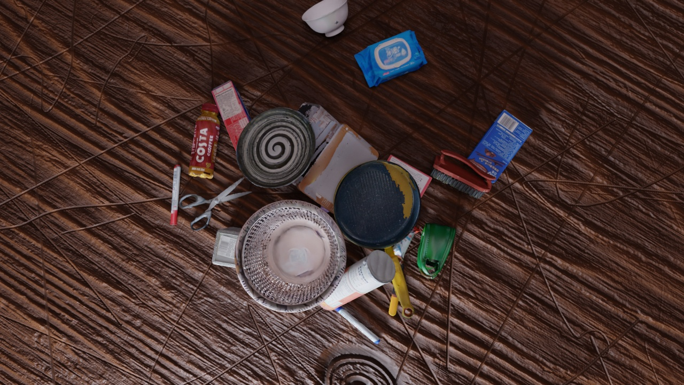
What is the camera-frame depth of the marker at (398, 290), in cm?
115.8
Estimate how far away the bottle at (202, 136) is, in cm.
116.9
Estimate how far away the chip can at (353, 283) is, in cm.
106.7
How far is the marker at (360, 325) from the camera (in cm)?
115.3
